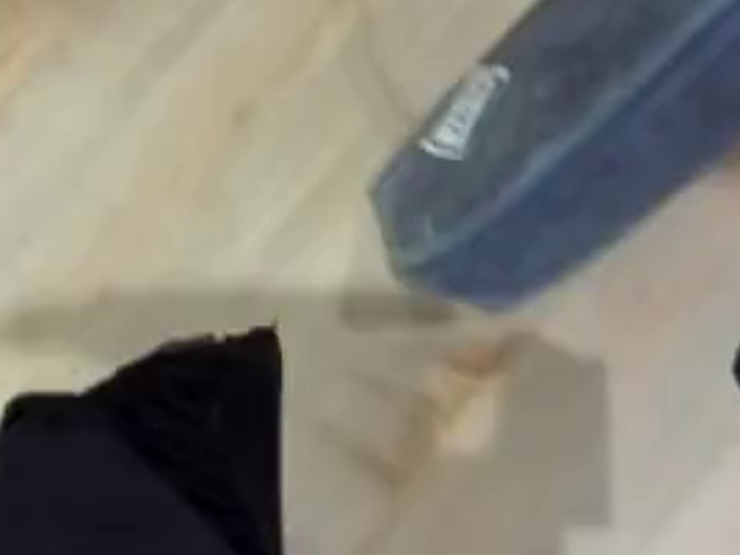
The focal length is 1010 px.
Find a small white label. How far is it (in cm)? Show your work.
Location: (448, 136)
Opposite edges: (438, 155), (490, 67)
Span in the image = sqrt((490 - 438)^2 + (155 - 67)^2) = 102 px
Real span ≈ 3.9 cm
Depth = focal length * real span / span in the image = 1010 * 3.9 / 102 = 38.6 cm
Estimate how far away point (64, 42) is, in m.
0.411
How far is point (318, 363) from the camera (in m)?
0.398
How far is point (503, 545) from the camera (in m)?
0.392
